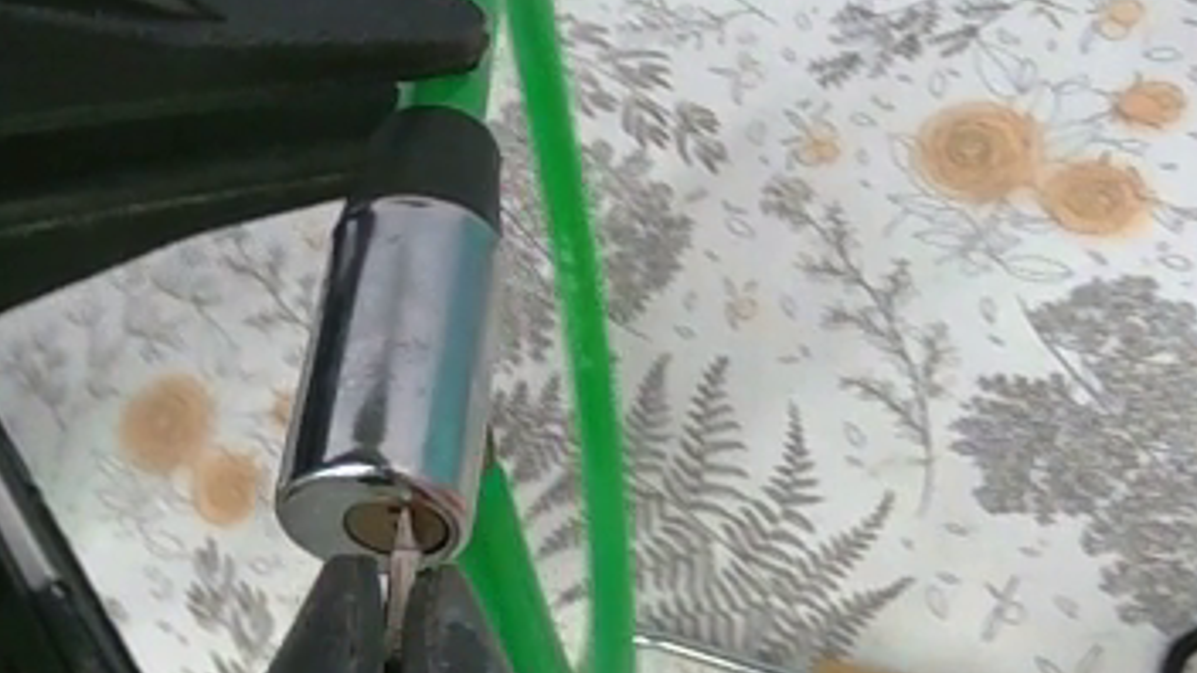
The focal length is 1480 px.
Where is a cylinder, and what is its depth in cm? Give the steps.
Pixel: (396, 368)
Opposite edges: (318, 321), (488, 354)
Span in pixels = sqrt((488 - 318)^2 + (354 - 321)^2) = 173 px
Physical span ≈ 1.9 cm
Depth = focal length * physical span / span in pixels = 1480 * 1.9 / 173 = 16.3 cm
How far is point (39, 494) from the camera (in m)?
0.56
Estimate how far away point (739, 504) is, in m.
0.47
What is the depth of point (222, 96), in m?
0.18
